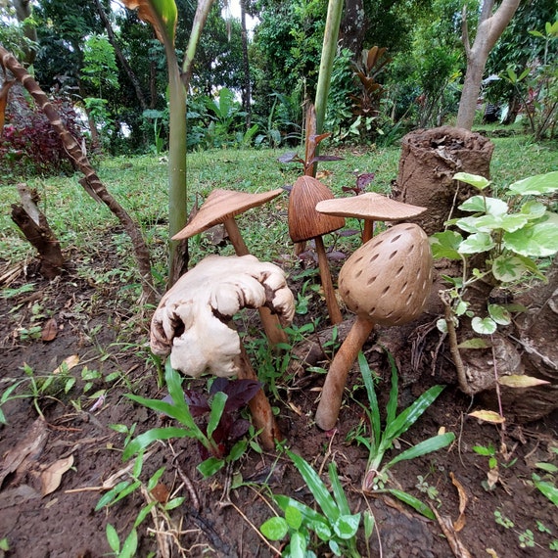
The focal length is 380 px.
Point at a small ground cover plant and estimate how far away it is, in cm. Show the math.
Pixel: (200, 405)
Opposite edges: (126, 445), (246, 420)
Span in the image = √((246 - 126)² + (445 - 420)²) = 123 px
Actual span ≈ 17.0 cm
Depth = focal length × actual span / span in the image = 380 × 17.0 / 123 = 52.5 cm
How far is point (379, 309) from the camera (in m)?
0.480
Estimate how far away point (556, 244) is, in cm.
43.9
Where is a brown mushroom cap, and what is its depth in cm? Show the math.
Pixel: (223, 209)
Opposite edges: (172, 237), (281, 188)
Span in the image = √((281 - 172)² + (237 - 188)²) = 120 px
Actual span ≈ 18.0 cm
Depth = focal length × actual span / span in the image = 380 × 18.0 / 120 = 57.0 cm
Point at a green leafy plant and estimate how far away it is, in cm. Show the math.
Pixel: (393, 433)
Opposite edges: (389, 354), (400, 499)
Span in the image = √((400 - 389)² + (499 - 354)²) = 145 px
Actual span ≈ 21.1 cm
Depth = focal length × actual span / span in the image = 380 × 21.1 / 145 = 55.3 cm
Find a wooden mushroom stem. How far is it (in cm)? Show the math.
Pixel: (262, 310)
Opposite edges: (228, 219), (279, 343)
Span in the image = √((279 - 228)² + (343 - 219)²) = 134 px
Actual span ≈ 23.9 cm
Depth = focal length × actual span / span in the image = 380 × 23.9 / 134 = 67.8 cm
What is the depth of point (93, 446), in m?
0.590
